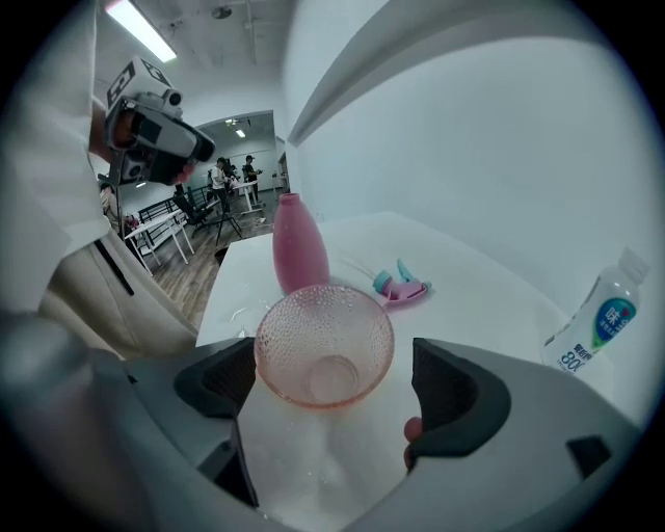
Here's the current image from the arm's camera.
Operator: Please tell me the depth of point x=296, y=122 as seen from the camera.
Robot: Point x=296, y=122 sits about 1.43 metres away.
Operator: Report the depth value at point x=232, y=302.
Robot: That's 0.23 metres.
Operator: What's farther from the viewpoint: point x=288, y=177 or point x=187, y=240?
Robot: I think point x=288, y=177.
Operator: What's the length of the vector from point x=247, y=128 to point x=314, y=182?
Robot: Roughly 4.24 metres.
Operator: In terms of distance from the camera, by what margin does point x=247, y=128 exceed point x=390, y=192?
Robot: 3.01 metres.
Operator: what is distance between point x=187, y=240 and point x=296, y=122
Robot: Estimated: 2.44 metres.
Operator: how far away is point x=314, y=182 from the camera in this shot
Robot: About 1.89 metres from the camera.
